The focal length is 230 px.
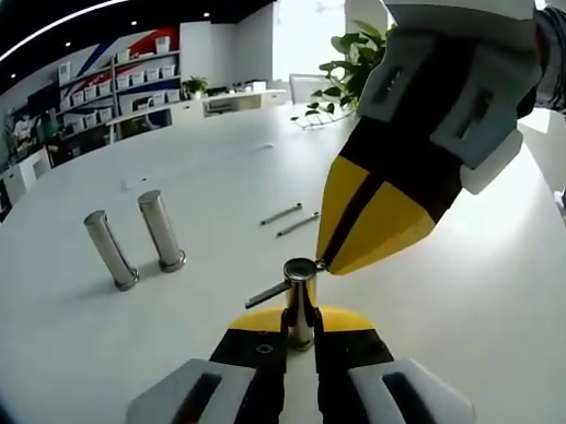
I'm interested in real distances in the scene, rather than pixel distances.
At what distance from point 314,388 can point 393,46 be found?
0.184m

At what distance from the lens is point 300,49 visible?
3.038m

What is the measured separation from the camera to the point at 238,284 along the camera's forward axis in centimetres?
16.3

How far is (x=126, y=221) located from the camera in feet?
0.781

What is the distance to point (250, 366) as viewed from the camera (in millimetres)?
63

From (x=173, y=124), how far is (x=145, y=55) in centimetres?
280.5

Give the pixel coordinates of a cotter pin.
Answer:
(267, 294)

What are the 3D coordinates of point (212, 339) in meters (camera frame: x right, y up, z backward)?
(-0.044, -0.079, -0.124)

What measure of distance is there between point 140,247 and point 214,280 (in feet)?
0.315

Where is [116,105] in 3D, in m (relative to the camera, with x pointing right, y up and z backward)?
(-3.391, 2.099, -3.417)

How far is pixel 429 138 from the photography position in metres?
0.072

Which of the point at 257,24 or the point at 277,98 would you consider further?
the point at 257,24

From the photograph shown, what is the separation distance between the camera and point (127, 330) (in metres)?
0.120

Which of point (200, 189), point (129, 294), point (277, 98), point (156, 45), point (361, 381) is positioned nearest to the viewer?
point (361, 381)

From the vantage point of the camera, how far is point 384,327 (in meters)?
0.124

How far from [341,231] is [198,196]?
0.232m

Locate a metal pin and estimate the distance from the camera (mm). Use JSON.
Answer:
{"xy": [302, 286], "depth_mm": 91}

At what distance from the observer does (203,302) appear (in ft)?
0.486

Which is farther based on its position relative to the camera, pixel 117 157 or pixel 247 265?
pixel 117 157
